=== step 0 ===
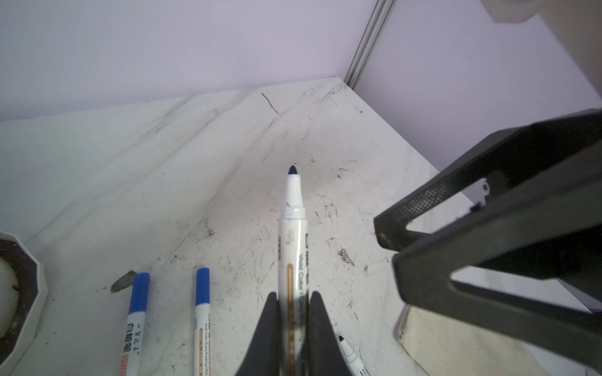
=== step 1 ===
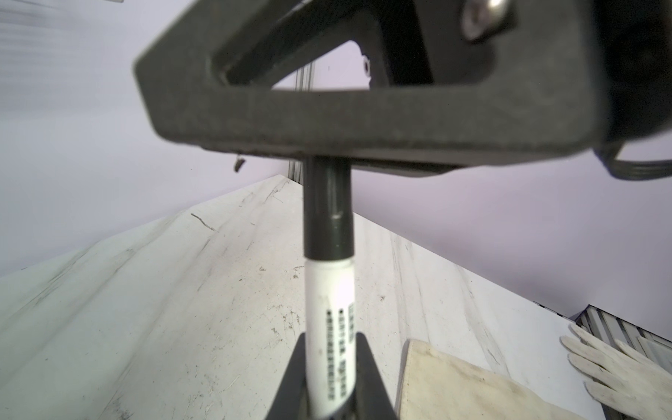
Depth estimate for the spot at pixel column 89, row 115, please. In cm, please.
approx. 32.9 cm
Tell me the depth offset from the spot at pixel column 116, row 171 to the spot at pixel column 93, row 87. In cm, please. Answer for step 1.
approx. -5.7 cm
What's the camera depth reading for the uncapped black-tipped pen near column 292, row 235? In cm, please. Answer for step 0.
approx. 8.9 cm
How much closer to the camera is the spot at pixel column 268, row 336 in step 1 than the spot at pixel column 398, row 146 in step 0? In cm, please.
17.6 cm
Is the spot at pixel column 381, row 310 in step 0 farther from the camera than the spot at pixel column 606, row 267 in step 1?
no
